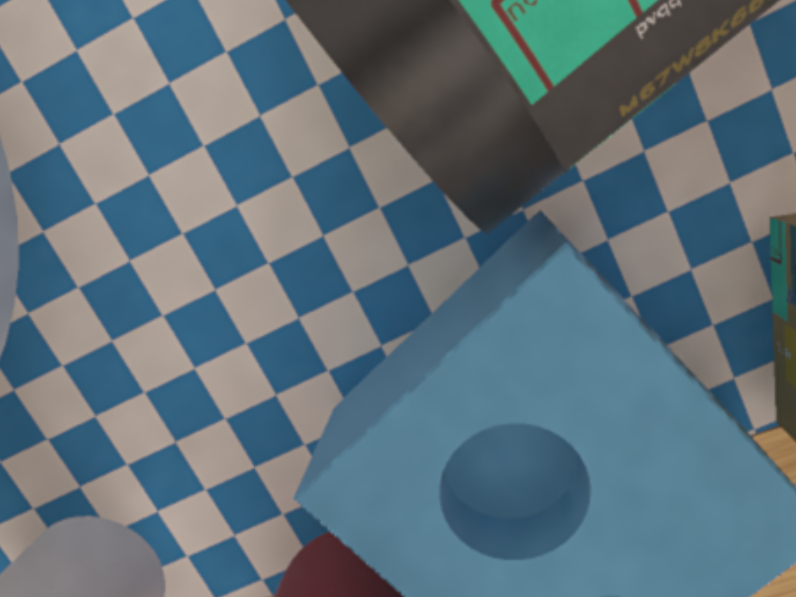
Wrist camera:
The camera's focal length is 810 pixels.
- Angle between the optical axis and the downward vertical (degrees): 13
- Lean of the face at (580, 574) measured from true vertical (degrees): 90
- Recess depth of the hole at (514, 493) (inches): 0.6
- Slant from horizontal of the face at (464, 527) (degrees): 90
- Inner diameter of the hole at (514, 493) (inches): 1.0
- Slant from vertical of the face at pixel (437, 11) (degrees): 86
